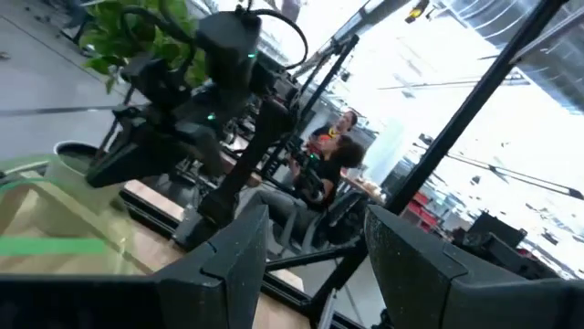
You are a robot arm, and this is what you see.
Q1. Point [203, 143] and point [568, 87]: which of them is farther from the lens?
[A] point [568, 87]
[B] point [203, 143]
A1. A

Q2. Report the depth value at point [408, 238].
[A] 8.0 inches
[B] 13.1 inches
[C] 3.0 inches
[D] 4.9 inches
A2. C

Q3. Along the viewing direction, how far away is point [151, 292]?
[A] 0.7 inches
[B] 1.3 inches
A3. B

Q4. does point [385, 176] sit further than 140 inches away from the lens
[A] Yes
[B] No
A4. A

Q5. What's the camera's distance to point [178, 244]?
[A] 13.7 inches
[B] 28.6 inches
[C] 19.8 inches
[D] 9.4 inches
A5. B

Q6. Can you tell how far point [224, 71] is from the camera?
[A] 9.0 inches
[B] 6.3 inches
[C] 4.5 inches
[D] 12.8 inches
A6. D

